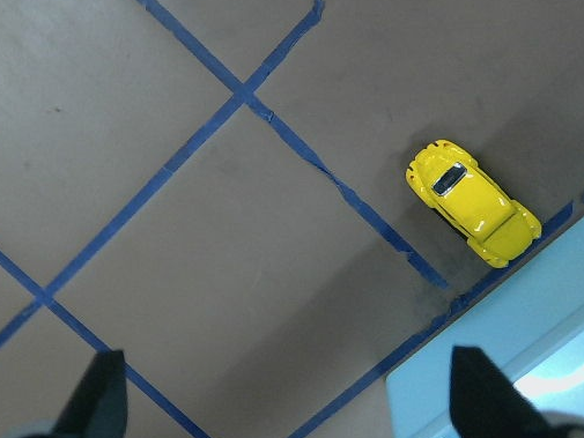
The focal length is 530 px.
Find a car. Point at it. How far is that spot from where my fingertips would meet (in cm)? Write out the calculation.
Where the fingertips would meet: pixel (286, 364), depth ≈ 16.0 cm
Car: pixel (444, 176), depth ≈ 37.5 cm
Ahead = object depth - fingertip depth = 37.5 - 16.0 = 21.5 cm
Right of the fingertips ≈ 12.6 cm
Down from the fingertips ≈ -5.1 cm
Distance = sqrt(ahead^2 + right^2 + down^2) = sqrt(21.5^2 + 12.6^2 + (-5.1)^2) = 25.4 cm
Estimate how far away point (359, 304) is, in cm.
43.1
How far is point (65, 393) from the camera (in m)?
0.467
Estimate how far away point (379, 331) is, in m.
0.434
